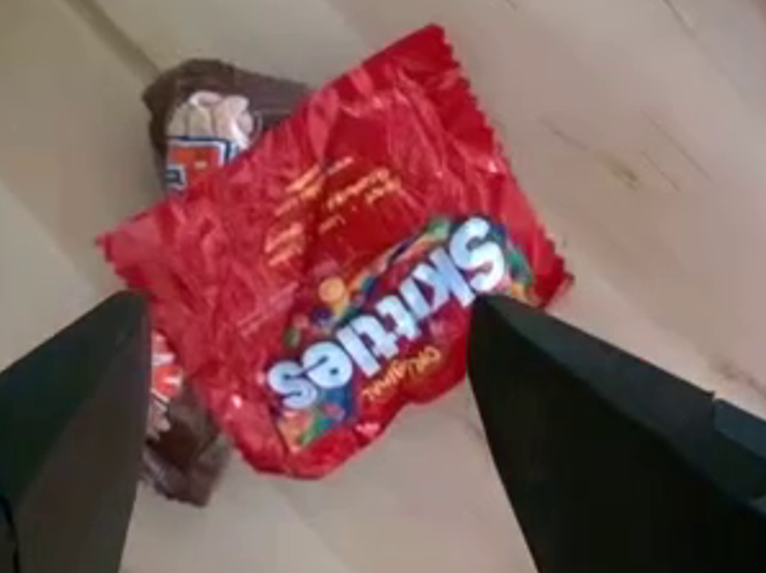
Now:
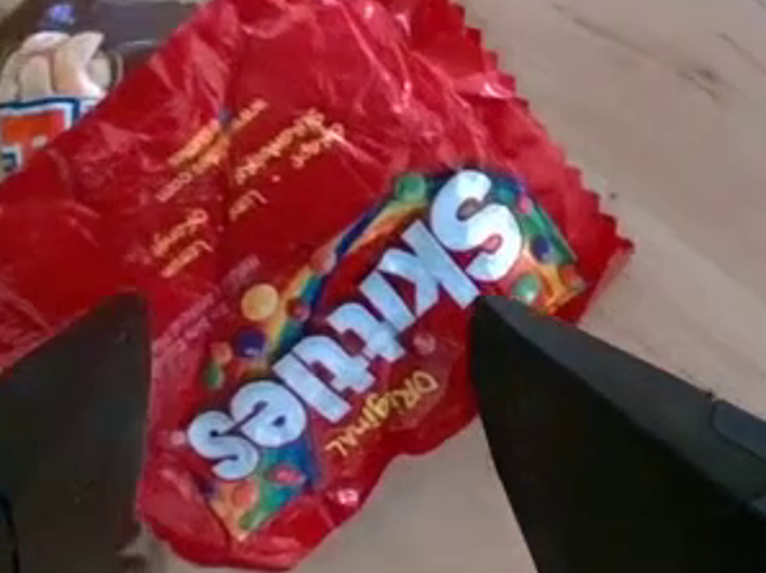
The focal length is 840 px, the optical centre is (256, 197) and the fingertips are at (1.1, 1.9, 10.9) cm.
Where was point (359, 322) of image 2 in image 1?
[395, 310]
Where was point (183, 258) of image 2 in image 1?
[282, 255]
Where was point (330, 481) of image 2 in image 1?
[360, 417]
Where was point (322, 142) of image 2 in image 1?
[386, 189]
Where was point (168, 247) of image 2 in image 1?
[274, 247]
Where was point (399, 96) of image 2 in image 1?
[439, 165]
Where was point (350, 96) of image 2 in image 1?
[408, 161]
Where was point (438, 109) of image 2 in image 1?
[461, 176]
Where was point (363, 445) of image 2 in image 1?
[384, 395]
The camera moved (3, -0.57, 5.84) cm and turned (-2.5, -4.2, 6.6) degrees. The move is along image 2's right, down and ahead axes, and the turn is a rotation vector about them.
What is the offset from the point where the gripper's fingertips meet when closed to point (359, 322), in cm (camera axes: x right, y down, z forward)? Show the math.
In image 1: (395, 310)
Lens distortion: small
With the camera's turn undone = (395, 310) rotated by (2.5, 4.2, -6.6) degrees = (468, 254)
Shift in x = 468 - 359 = 109 px
Pixels from centre = 468 - 256 = 212 px
Depth = (focal length * move right - pixels from centre * move ahead) / shift = (840 * 3 - 212 * 5.84) / 109 = (2520 - 1238.08) / 109 = 1281.92 / 109 = 11.8 cm
Right of the camera = (x - centre x) * depth / focal length = (359 - 256) * 11.8 / 840 = 1.4 cm
Down from the camera = (y - centre y) * depth / focal length = (322 - 197) * 11.8 / 840 = 1.8 cm
Offset = (right, down, depth) - fingertips = (1.4, 1.8, 11.8) - (1.1, 1.9, 10.9) = (0.3, -0.1, 0.9) cm
Between the fingers? maybe
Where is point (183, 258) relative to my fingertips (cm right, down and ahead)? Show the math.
In image 1: (282, 255)
Lens distortion: small
With the camera's turn undone = (282, 255) rotated by (2.5, 4.2, -6.6) degrees = (348, 212)
Shift in x = 348 - 183 = 165 px
Pixels from centre = 348 - 256 = 92 px
Depth = (focal length * move right - pixels from centre * move ahead) / shift = (840 * 3 - 92 * 5.84) / 165 = (2520 - 537.28) / 165 = 1982.72 / 165 = 12.0 cm
Right of the camera = (x - centre x) * depth / focal length = (183 - 256) * 12.0 / 840 = -1.0 cm
Down from the camera = (y - centre y) * depth / focal length = (258 - 197) * 12.0 / 840 = 0.9 cm
Offset = (right, down, depth) - fingertips = (-1.0, 0.9, 12.0) - (1.1, 1.9, 10.9) = (-2.1, -1.0, 1.1) cm
Between the fingers? maybe
